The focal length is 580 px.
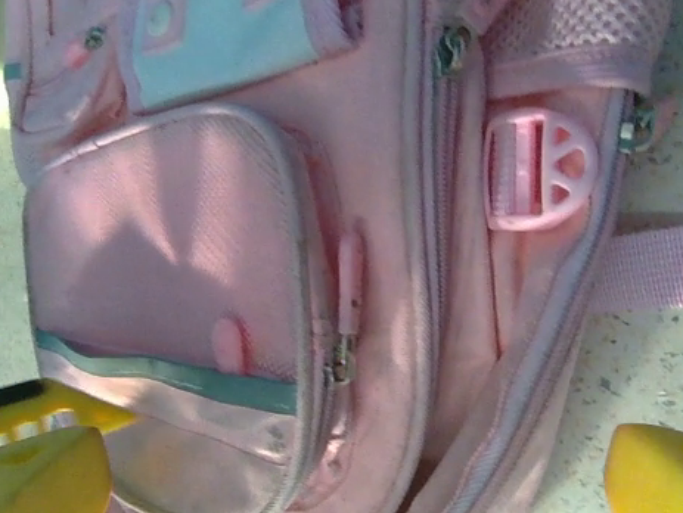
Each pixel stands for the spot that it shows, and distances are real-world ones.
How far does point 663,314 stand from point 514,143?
0.077 meters

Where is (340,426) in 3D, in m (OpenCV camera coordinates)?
(0.000, 0.053, 0.181)

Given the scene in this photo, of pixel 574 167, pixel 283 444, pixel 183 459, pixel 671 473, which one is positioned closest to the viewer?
pixel 671 473

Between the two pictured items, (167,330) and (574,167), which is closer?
(574,167)

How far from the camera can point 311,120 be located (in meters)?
0.175

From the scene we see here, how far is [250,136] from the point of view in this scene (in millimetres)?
177

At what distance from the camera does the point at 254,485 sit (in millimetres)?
186

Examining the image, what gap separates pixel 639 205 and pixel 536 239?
0.049 m

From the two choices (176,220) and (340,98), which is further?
(176,220)

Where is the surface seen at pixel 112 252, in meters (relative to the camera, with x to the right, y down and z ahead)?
(-0.094, -0.002, 0.238)

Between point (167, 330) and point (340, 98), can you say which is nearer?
point (340, 98)

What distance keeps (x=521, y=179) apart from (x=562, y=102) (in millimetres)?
23

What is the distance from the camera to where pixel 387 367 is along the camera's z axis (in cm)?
17.0

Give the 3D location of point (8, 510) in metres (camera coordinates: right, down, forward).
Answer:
(-0.040, 0.030, 0.070)

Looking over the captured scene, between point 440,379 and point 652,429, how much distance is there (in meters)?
0.093

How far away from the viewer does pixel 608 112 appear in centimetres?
14.4

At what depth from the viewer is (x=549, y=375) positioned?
5.96 inches

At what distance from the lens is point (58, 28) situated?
29.4 cm

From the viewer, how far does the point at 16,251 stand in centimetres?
53.5

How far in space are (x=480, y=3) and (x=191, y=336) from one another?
0.143 m

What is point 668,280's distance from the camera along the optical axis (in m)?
0.177

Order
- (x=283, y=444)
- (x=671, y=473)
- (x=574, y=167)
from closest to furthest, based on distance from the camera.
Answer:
1. (x=671, y=473)
2. (x=574, y=167)
3. (x=283, y=444)

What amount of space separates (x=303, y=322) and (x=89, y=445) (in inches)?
3.21
